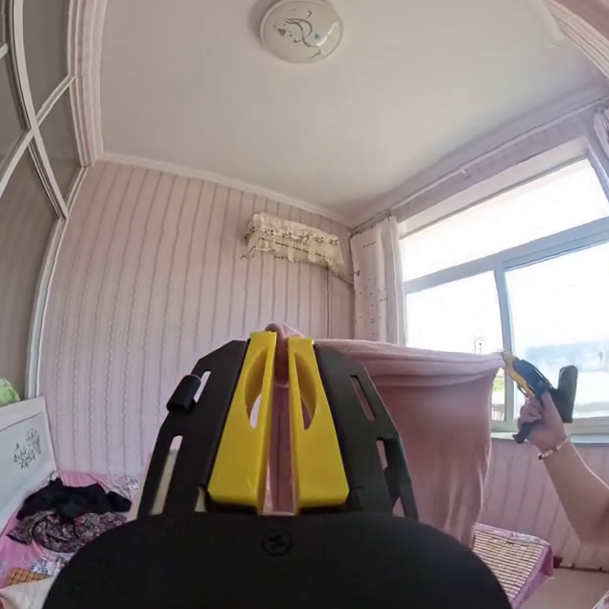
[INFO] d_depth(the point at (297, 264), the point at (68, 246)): 1.38 m
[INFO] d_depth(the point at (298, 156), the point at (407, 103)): 0.69 m
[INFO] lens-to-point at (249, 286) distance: 2.97 m
